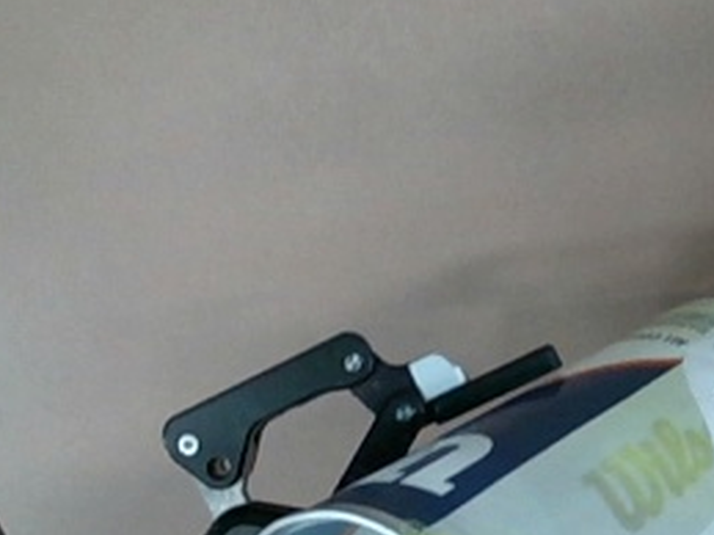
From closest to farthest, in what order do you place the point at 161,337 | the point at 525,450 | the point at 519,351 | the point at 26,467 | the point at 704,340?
1. the point at 525,450
2. the point at 704,340
3. the point at 519,351
4. the point at 161,337
5. the point at 26,467

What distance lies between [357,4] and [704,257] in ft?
0.533

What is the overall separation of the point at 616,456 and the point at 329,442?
9.58 inches

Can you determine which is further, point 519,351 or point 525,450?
point 519,351

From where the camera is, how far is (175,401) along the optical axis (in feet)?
1.767

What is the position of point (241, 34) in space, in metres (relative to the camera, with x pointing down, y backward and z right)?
(-0.093, -0.456, -0.045)

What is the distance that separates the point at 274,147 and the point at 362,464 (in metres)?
0.209

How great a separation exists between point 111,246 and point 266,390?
0.263 m

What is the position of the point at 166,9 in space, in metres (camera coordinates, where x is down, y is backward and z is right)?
(-0.106, -0.474, -0.077)

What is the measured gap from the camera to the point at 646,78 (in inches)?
14.16

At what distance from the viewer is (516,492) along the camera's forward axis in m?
0.211

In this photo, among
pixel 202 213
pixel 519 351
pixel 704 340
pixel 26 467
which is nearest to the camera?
pixel 704 340

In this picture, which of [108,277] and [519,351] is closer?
[519,351]

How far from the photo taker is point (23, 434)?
610 mm

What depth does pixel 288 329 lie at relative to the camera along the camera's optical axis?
488 millimetres

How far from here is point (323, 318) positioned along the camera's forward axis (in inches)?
18.67

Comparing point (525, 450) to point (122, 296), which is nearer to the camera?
point (525, 450)

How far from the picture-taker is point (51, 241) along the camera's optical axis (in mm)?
558

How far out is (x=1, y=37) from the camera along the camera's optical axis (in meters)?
0.533

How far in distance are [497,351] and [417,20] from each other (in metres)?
0.130

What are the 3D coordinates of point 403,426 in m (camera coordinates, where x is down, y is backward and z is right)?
(0.042, -0.283, 0.013)

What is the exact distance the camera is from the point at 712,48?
34.3 centimetres

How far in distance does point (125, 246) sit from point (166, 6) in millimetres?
118
